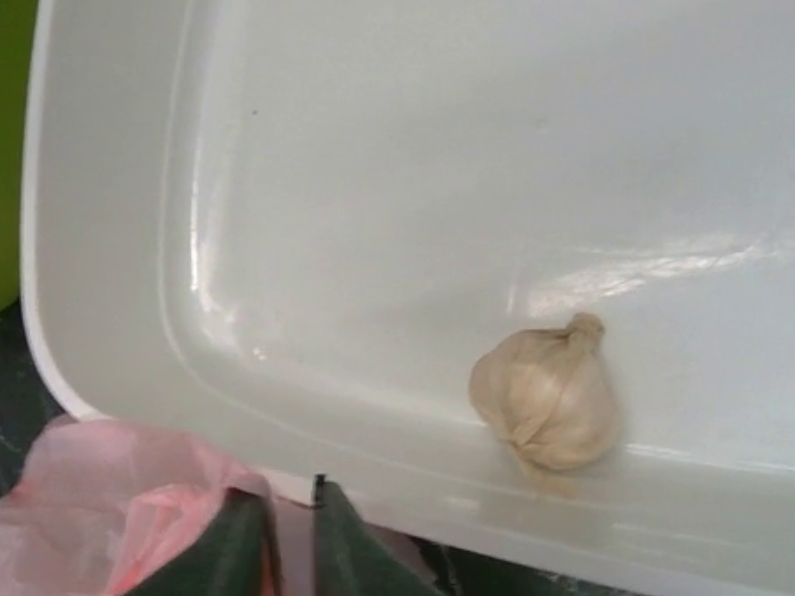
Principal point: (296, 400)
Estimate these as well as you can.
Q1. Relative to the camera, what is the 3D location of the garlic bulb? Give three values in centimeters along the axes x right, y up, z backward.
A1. (7.9, 0.2, -23.9)

